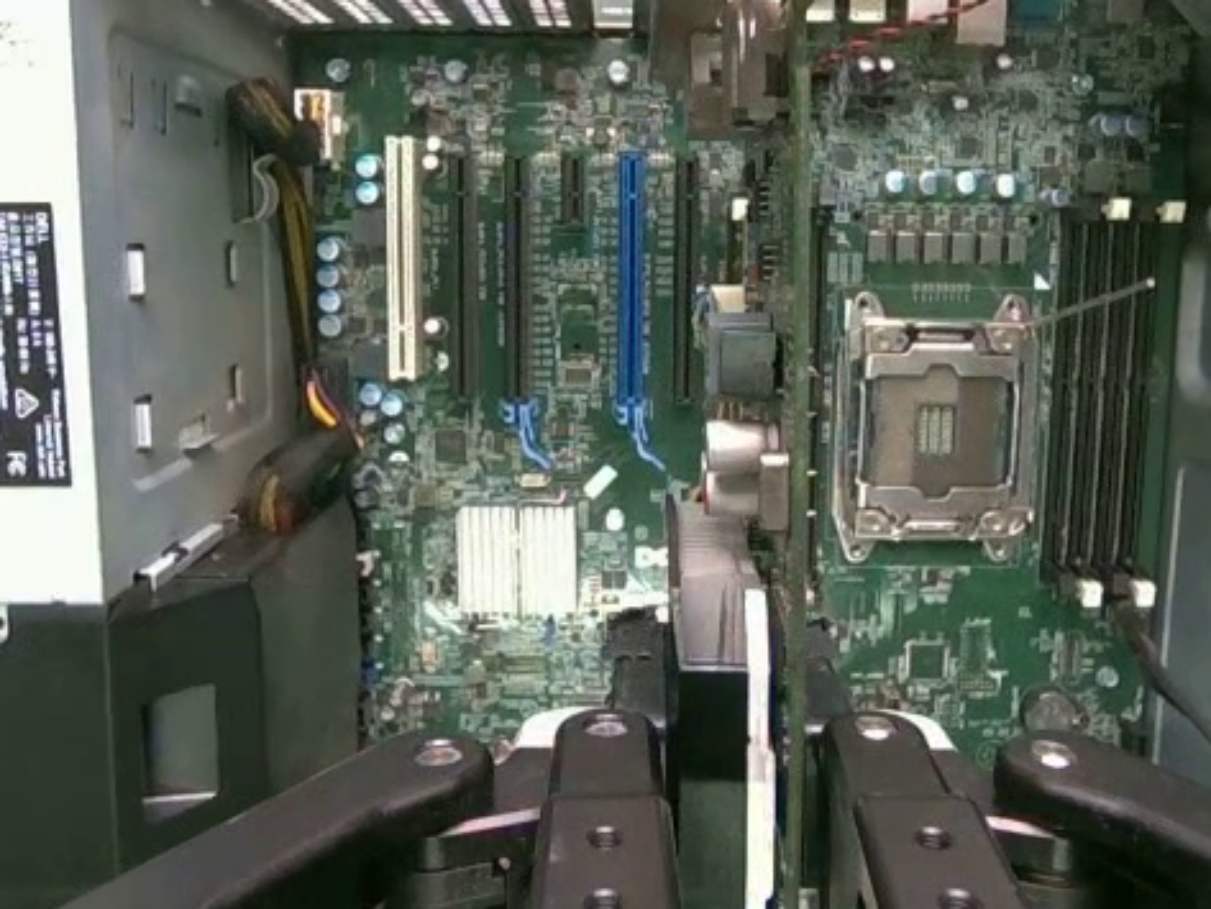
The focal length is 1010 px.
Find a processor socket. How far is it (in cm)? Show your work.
Pixel: (933, 395)
Edge pixels: (933, 537), (936, 320)
Size in pixels = √((936 − 933)² + (537 − 320)²) = 217 px
True size ≈ 8.3 cm
Depth = focal length × true size ÷ size in pixels = 1010 × 8.3 ÷ 217 = 38.6 cm
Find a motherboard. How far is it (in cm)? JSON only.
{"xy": [569, 288], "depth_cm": 37.1}
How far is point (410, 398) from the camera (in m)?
0.372
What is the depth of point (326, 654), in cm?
32.5
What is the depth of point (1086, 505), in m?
0.386
